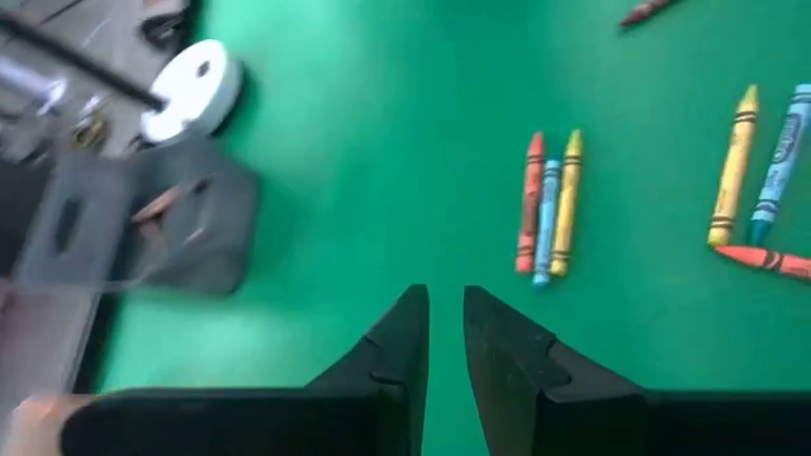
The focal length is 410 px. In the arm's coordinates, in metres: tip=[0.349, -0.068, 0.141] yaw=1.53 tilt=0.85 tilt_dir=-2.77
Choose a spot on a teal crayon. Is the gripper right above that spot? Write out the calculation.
Teal crayon: pixel (548, 209)
Spot straight below the gripper: (535, 359)
Error right in the image ≈ 0.019 m
Error up in the image ≈ 0.084 m
Image right, in the arm's axes = (cos(yaw), sin(yaw)) = (cos(1.53), sin(1.53)) = (0.041, 0.999)
Image up, in the arm's axes = (-sin(yaw), cos(yaw)) = (-0.999, 0.041)
Move = error right * image right + error up * image up = 0.019 * (0.041, 0.999) + 0.084 * (-0.999, 0.041) = (-0.083, 0.022) m
New position = tip + move = (0.349, -0.068) + (-0.083, 0.022) = (0.266, -0.046) m
Length of the move = sqrt((-0.083)^2 + 0.022^2) = 0.086 m
Lined up (within 0.02 m)? 0.086 >= 0.02, so no
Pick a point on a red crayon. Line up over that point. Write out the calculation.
Red crayon: pixel (525, 260)
Spot straight below the gripper: (535, 359)
Error right in the image ≈ 0.002 m
Error up in the image ≈ 0.055 m
Image right, in the arm's axes = (cos(yaw), sin(yaw)) = (cos(1.53), sin(1.53)) = (0.041, 0.999)
Image up, in the arm's axes = (-sin(yaw), cos(yaw)) = (-0.999, 0.041)
Move = error right * image right + error up * image up = 0.002 * (0.041, 0.999) + 0.055 * (-0.999, 0.041) = (-0.055, 0.004) m
New position = tip + move = (0.349, -0.068) + (-0.055, 0.004) = (0.294, -0.064) m
Length of the move = sqrt((-0.055)^2 + 0.004^2) = 0.055 m
Lined up before the move (within 0.02 m)? 0.055 >= 0.02, so no
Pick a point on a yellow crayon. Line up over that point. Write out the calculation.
Yellow crayon: pixel (733, 171)
Spot straight below the gripper: (535, 359)
Error right in the image ≈ 0.111 m
Error up in the image ≈ 0.086 m
Image right, in the arm's axes = (cos(yaw), sin(yaw)) = (cos(1.53), sin(1.53)) = (0.041, 0.999)
Image up, in the arm's axes = (-sin(yaw), cos(yaw)) = (-0.999, 0.041)
Move = error right * image right + error up * image up = 0.111 * (0.041, 0.999) + 0.086 * (-0.999, 0.041) = (-0.081, 0.114) m
New position = tip + move = (0.349, -0.068) + (-0.081, 0.114) = (0.268, 0.046) m
Length of the move = sqrt((-0.081)^2 + 0.114^2) = 0.140 m
Lined up before the move (within 0.02 m)? 0.140 >= 0.02, so no
